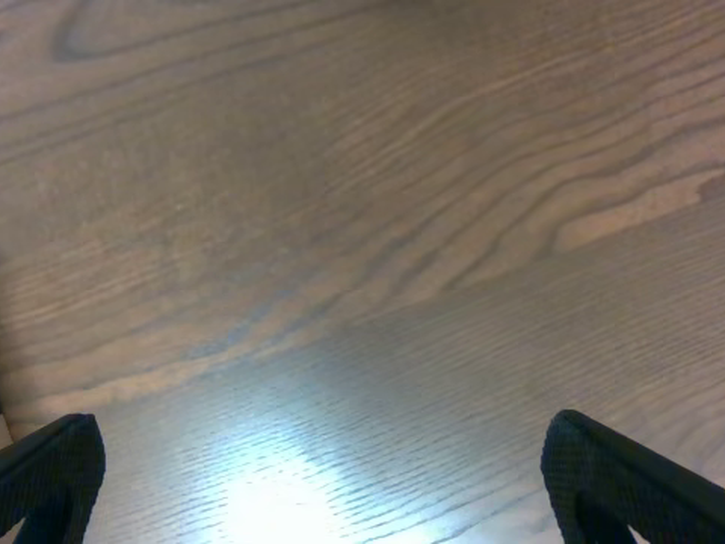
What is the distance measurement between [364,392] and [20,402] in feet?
0.835

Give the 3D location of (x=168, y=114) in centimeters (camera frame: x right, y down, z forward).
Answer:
(-13.8, -11.2, 33.5)

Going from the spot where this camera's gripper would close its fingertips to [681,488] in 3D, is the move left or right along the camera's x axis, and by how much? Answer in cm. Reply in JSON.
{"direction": "right", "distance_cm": 4.9}

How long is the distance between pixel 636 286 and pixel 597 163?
0.284 feet

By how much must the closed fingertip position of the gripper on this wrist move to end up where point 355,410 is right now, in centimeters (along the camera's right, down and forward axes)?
(0.3, 6.2, 25.1)

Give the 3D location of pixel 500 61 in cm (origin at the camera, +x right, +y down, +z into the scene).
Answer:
(9.3, -14.3, 33.8)

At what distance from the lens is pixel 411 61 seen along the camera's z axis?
0.337 m

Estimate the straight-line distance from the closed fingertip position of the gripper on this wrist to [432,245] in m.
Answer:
0.259

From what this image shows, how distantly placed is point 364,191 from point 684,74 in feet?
0.737

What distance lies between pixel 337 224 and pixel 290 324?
0.253 feet

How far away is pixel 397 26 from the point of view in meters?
0.336

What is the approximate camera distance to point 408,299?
34.3cm

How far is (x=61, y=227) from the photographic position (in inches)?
13.25

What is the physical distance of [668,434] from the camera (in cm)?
34.9

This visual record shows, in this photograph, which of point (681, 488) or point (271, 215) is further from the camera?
point (271, 215)

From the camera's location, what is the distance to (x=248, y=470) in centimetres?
34.5

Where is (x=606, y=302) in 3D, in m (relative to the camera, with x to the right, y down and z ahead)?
(0.164, 0.021, 0.346)

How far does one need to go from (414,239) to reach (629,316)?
0.503 feet

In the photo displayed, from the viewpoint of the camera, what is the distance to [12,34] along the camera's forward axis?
13.03 inches

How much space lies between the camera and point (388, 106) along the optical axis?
0.338 m

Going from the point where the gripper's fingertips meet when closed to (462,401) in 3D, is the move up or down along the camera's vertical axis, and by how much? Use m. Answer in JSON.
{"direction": "down", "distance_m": 0.055}

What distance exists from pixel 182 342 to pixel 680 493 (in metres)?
0.325

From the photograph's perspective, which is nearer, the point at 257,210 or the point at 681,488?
the point at 681,488

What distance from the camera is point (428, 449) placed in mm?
347

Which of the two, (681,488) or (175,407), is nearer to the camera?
(681,488)
